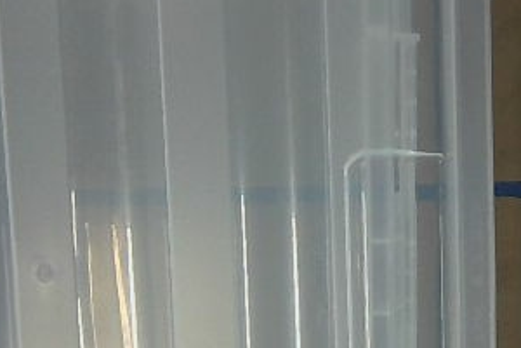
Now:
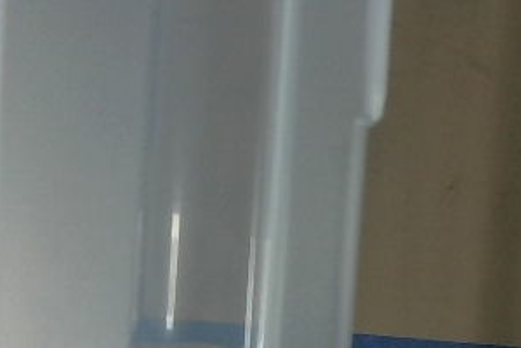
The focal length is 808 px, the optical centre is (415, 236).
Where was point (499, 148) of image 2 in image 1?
out of view
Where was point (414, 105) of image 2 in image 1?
out of view
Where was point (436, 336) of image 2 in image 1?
out of view
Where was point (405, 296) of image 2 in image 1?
out of view
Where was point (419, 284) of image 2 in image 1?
out of view
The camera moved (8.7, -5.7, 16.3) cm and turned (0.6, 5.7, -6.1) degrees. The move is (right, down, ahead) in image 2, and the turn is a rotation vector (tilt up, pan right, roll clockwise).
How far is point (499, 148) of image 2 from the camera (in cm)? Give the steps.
Same point in image 1: out of view, so can't triangulate
Depth by eye ≈ 31.8 cm
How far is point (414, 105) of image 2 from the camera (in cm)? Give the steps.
Same point in image 1: out of view, so can't triangulate
Depth by eye ≈ 31.4 cm
